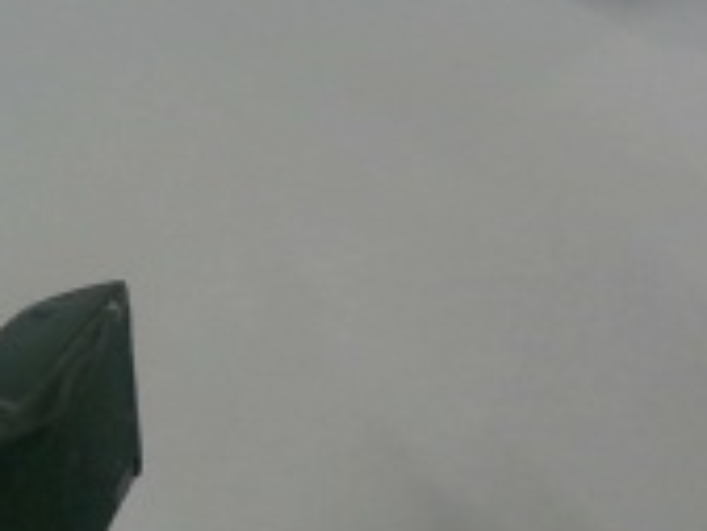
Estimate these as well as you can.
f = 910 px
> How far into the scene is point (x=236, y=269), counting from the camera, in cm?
about 18.9 cm
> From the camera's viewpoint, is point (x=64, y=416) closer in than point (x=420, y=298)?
yes
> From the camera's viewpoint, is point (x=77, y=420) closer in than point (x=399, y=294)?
yes
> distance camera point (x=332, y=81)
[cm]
about 21.9 cm
